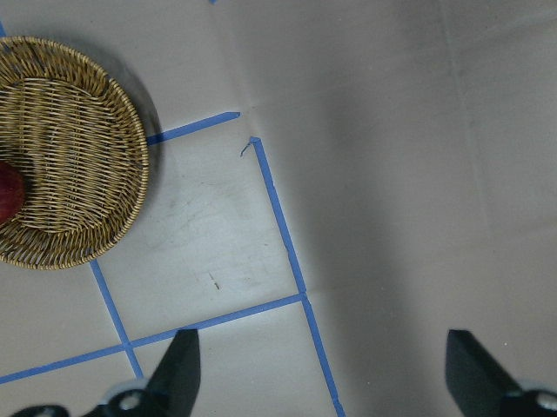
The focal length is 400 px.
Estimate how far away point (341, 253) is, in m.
0.49
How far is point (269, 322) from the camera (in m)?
0.51
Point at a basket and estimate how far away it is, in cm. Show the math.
Pixel: (70, 148)
Edge pixels: (75, 50), (75, 265)
Apparent size = 265 − 50 = 215 px
Actual size ≈ 23.2 cm
Distance from the camera = focal length × actual size ÷ apparent size = 400 × 23.2 ÷ 215 = 43.2 cm
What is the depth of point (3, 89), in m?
0.44
